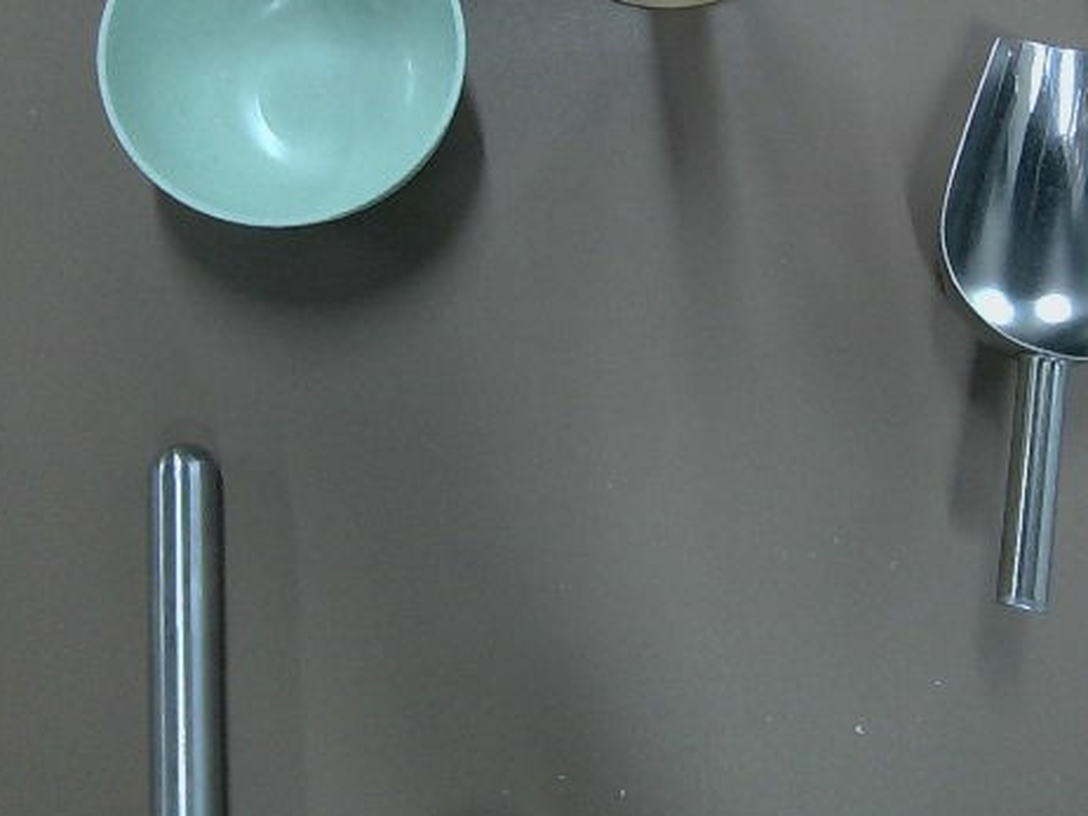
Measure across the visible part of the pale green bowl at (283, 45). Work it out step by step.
True size ≈ 13.4 cm
Edge pixels: (97, 54), (464, 54)
Size in pixels = 464 - 97 = 367 px
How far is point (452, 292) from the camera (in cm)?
45.3
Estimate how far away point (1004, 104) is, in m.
0.46
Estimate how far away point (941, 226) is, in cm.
42.8
